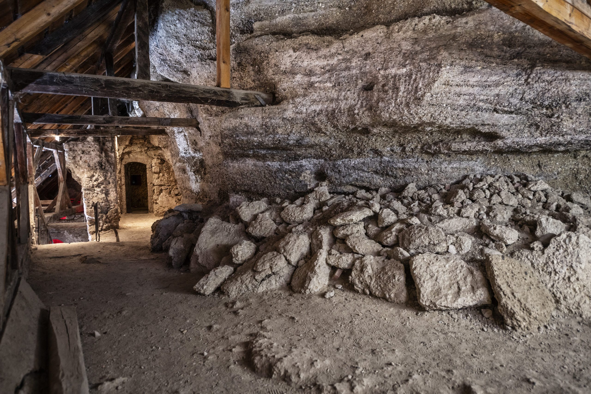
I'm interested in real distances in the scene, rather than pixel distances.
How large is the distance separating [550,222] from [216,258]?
3807 mm

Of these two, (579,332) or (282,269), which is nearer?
(579,332)

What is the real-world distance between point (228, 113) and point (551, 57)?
397cm

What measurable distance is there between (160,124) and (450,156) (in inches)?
193

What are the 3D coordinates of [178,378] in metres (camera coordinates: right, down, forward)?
(-0.81, 1.25, 2.30)

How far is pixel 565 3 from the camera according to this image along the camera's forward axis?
2.22 meters

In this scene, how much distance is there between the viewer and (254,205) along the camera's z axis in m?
4.95

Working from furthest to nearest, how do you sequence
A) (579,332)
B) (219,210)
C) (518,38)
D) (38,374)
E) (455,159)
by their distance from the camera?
1. (219,210)
2. (455,159)
3. (518,38)
4. (579,332)
5. (38,374)

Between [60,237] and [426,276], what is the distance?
37.6ft

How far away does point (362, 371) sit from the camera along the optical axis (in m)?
2.27

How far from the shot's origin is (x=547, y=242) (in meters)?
3.08

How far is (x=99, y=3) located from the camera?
4.10 metres

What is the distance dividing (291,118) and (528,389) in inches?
145

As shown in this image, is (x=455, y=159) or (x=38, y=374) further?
(x=455, y=159)

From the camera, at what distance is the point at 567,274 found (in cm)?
289

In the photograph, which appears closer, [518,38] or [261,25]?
[518,38]

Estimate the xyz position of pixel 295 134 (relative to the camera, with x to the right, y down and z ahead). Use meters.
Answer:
(0.00, -0.88, 4.68)

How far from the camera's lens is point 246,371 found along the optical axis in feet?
7.72

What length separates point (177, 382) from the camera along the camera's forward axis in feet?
7.41

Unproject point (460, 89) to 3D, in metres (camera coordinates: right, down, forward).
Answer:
(1.77, -1.15, 3.58)

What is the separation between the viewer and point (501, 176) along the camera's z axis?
3.84 meters

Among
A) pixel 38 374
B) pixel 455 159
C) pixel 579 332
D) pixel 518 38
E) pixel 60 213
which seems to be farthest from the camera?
pixel 60 213

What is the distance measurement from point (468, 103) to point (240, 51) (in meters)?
3.05
